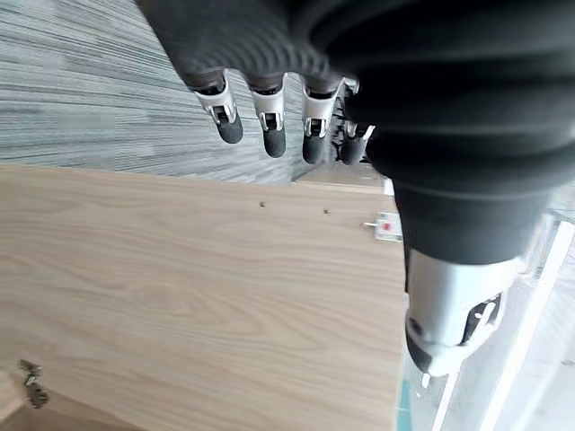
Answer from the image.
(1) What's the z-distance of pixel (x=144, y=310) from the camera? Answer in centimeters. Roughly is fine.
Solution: Seen from the camera, pixel (x=144, y=310) lies at a depth of 46 cm.
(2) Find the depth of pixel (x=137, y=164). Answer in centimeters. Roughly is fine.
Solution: The camera is separated from pixel (x=137, y=164) by 90 cm.
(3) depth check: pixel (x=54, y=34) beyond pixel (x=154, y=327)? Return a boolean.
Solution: True
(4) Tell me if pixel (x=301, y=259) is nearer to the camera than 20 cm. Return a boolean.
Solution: False
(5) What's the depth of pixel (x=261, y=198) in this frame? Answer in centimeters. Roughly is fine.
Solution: Looking through the camera, pixel (x=261, y=198) is about 39 cm away.
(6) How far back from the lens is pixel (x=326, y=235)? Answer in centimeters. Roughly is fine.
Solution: Pixel (x=326, y=235) lies at roughly 37 cm from the camera.
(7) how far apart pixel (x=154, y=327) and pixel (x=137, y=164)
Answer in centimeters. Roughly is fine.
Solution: The Euclidean distance from pixel (x=154, y=327) to pixel (x=137, y=164) measures 65 cm.
